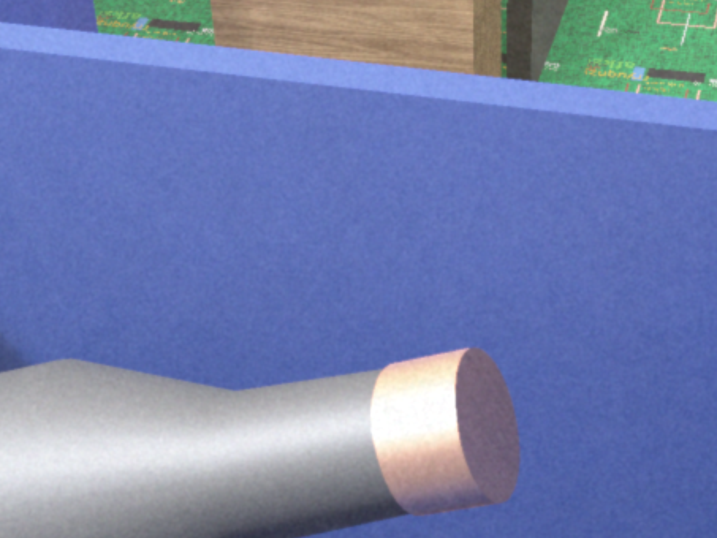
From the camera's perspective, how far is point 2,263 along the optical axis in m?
0.464

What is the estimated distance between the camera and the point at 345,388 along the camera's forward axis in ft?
1.101

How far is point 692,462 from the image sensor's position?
436 mm

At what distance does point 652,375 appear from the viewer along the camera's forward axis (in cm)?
42.3

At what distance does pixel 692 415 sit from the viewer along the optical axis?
42.7 cm

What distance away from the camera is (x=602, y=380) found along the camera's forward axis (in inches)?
16.88

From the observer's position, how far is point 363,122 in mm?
403

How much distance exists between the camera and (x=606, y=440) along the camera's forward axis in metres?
0.440

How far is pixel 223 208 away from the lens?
430mm
